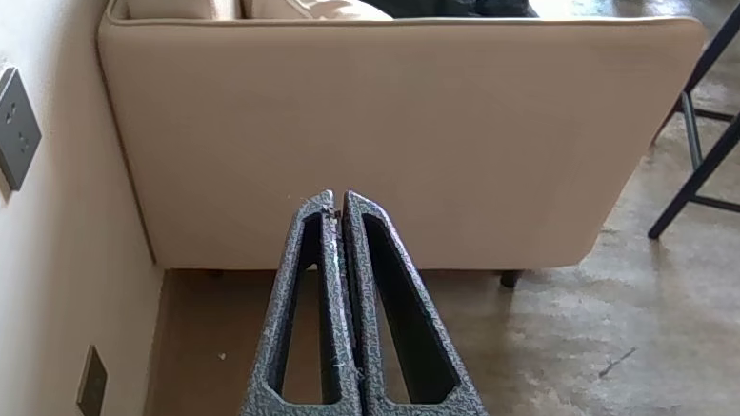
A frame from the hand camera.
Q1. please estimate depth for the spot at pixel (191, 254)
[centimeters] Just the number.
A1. 113

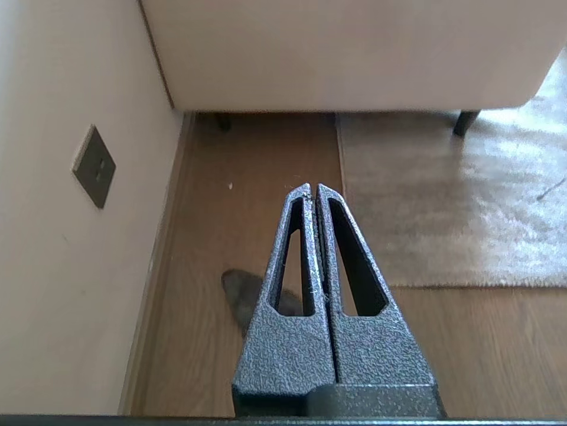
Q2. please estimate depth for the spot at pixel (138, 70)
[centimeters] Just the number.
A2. 69

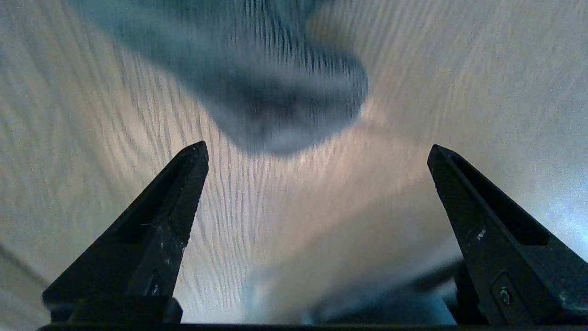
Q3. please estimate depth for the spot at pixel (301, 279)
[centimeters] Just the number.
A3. 44

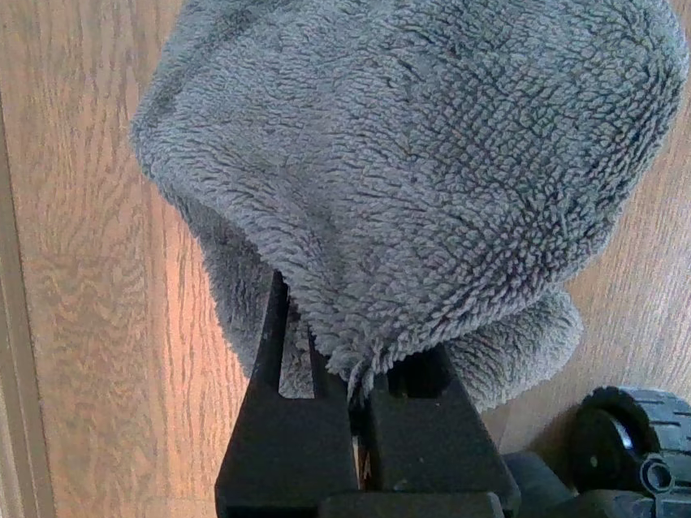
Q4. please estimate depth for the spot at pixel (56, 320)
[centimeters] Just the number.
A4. 49

